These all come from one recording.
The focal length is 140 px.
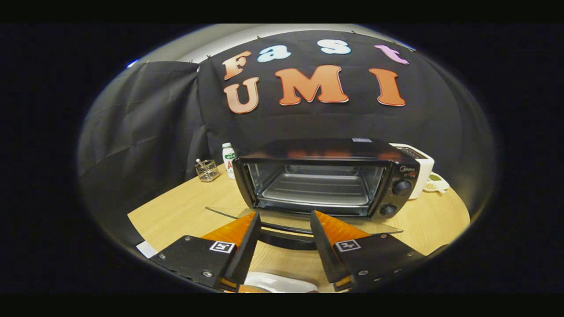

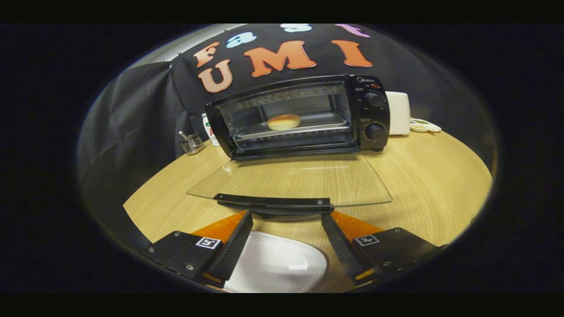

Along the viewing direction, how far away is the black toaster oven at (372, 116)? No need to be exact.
21 cm
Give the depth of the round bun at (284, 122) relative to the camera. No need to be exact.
30 cm
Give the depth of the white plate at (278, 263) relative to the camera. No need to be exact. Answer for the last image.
11 cm
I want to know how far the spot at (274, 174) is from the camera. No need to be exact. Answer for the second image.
29 cm
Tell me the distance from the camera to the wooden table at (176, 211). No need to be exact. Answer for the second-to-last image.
36 cm
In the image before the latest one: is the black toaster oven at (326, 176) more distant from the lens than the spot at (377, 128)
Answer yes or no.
no
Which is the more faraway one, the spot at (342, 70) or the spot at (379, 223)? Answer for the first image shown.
the spot at (342, 70)
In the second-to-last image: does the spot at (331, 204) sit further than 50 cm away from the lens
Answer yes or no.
no
